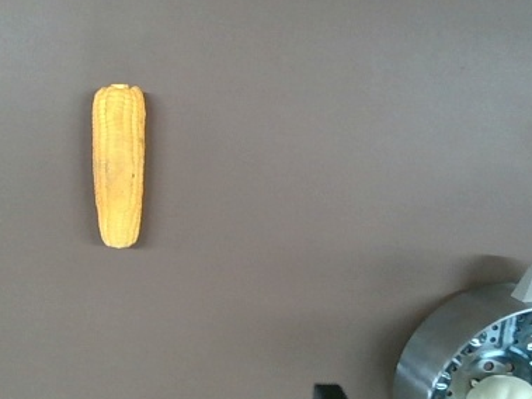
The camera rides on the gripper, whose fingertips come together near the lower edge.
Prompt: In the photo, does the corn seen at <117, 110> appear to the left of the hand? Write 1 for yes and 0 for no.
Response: 1

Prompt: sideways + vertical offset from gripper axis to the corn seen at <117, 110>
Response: left 0.057 metres, up 0.100 metres

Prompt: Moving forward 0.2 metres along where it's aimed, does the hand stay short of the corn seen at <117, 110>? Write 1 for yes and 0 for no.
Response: 1

